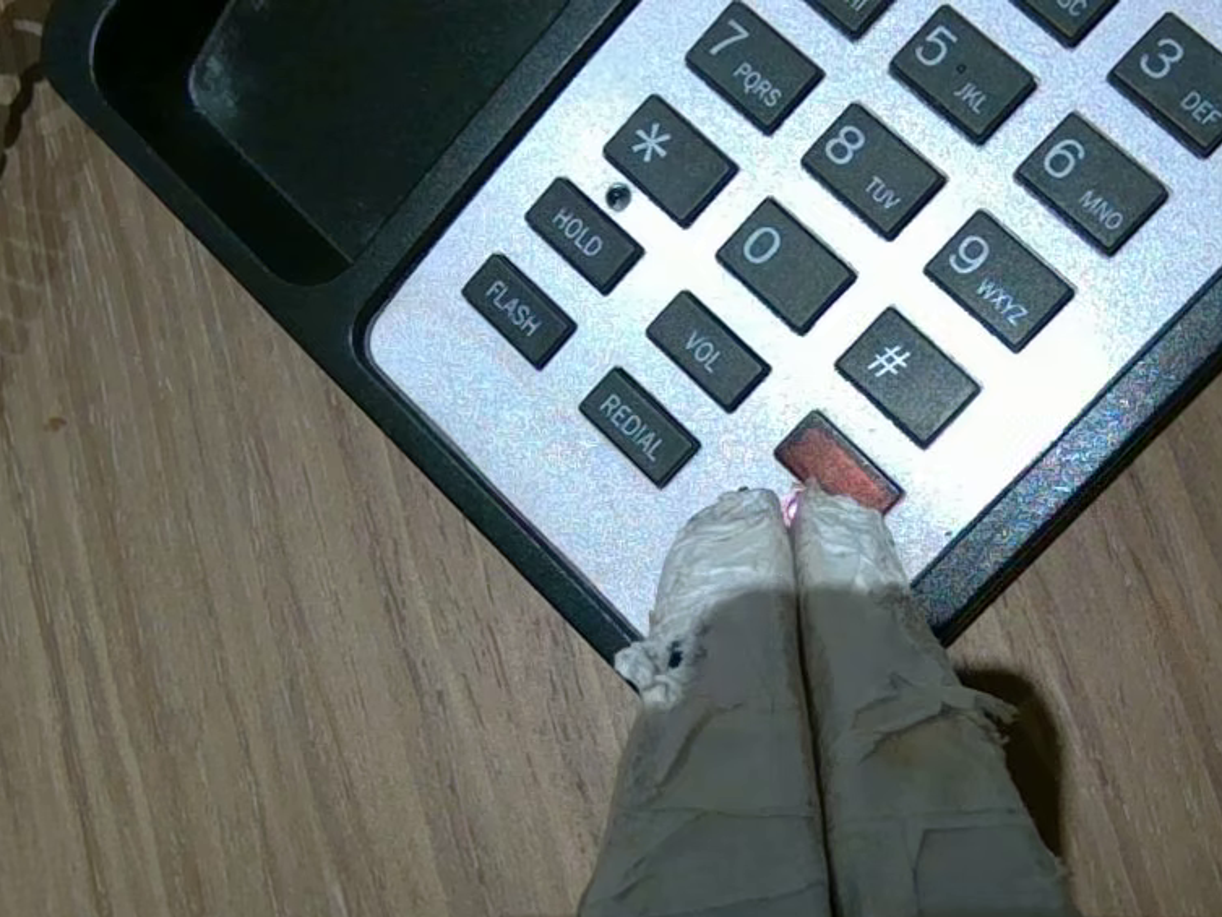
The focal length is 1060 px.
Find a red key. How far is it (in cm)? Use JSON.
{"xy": [843, 463], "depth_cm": 12.5}
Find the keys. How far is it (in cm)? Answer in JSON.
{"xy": [846, 184], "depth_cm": 12.5}
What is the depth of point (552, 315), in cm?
13.2
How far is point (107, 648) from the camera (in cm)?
17.2
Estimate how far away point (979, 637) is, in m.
0.160
